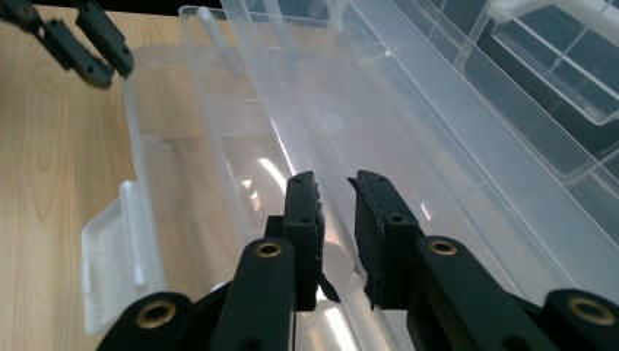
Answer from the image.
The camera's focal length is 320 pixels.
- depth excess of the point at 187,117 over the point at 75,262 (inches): 4.7
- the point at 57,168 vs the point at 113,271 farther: point at 57,168
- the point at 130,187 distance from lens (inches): 6.9
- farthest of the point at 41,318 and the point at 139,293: point at 41,318
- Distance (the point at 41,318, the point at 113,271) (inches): 3.1
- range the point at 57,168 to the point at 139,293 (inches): 7.6
